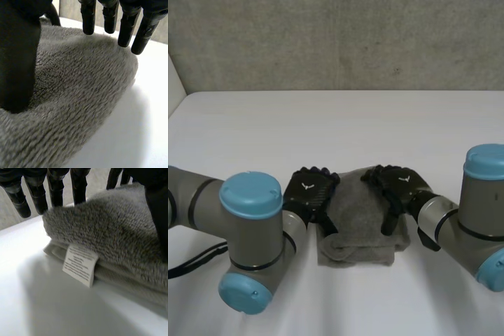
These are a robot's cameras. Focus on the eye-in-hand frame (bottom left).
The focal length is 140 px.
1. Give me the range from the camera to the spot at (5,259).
31.9 cm.
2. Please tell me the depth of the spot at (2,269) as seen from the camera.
28.6 cm.
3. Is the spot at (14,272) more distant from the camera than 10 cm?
Yes.
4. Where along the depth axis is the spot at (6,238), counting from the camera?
44.4 cm.
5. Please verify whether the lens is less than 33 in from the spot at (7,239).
Yes.
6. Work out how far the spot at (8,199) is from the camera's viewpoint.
56.5 cm.
